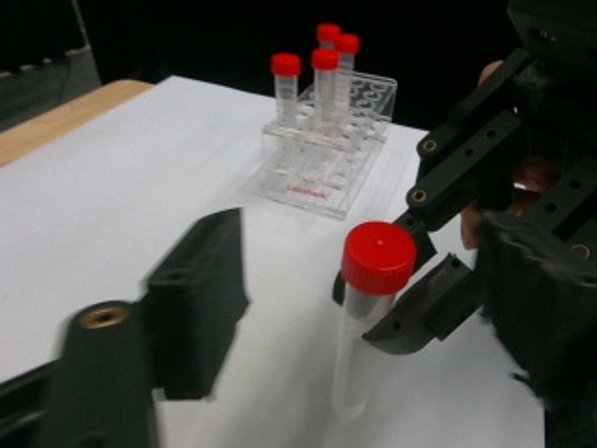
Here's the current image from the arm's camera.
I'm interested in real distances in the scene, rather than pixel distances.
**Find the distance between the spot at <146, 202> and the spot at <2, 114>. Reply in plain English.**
Straight line: 185.7 centimetres.

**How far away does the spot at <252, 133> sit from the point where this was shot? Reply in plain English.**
I'd estimate 47.9 centimetres.

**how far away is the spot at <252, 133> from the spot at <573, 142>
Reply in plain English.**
Straight line: 38.6 centimetres.

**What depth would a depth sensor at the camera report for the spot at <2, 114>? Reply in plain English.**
It's about 179.0 centimetres away.

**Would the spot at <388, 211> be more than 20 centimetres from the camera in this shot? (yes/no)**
yes

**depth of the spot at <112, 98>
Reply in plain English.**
Somewhere near 58.4 centimetres.

